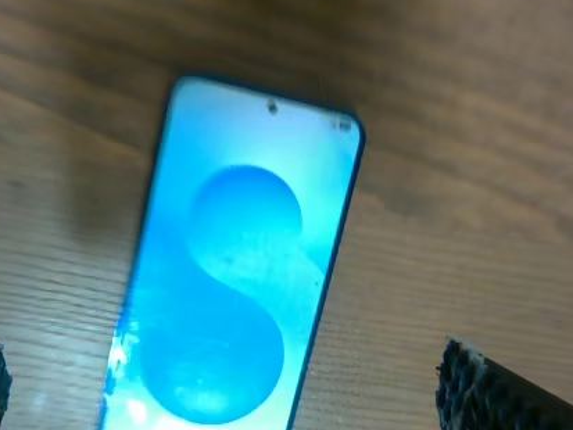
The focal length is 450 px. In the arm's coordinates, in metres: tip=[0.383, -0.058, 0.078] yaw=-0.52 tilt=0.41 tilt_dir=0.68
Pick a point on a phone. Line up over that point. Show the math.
Phone: at (258, 150)
Where the gripper would land: (199, 289)
Error right in the image ≈ 0.022 m
Error up in the image ≈ 0.052 m
Image right, in the arm's axes = (cos(yaw), sin(yaw)) = (cos(-0.52), sin(-0.52)) = (0.868, -0.497)
Image up, in the arm's axes = (-sin(yaw), cos(yaw)) = (0.497, 0.868)
Move = error right * image right + error up * image up = 0.022 * (0.868, -0.497) + 0.052 * (0.497, 0.868) = (0.045, 0.034) m
Target = tip + move = (0.383, -0.058) + (0.045, 0.034) = (0.428, -0.024) m
Length of the move = sqrt(0.045^2 + 0.034^2) = 0.056 m
Lined up before moving (within 0.02 m)? 0.056 >= 0.02, so no
